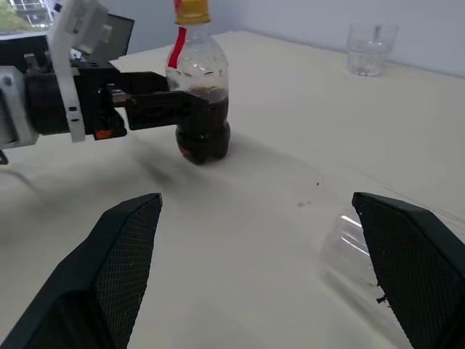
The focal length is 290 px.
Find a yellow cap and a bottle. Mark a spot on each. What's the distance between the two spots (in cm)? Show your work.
Yellow cap: pixel (199, 14), depth ≈ 24.6 cm
Bottle: pixel (197, 62), depth ≈ 25.9 cm
Offset in the image plane ≈ 3.6 cm
Depth offset = 25.9 - 24.6 = 1.3 cm
Straight-line distance = √(offset in the image plane² + depth offset²) = √(3.6² + 1.3²) = 3.8 cm
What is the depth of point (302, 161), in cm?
31.7
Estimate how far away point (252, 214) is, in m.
0.255
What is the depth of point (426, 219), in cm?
7.3
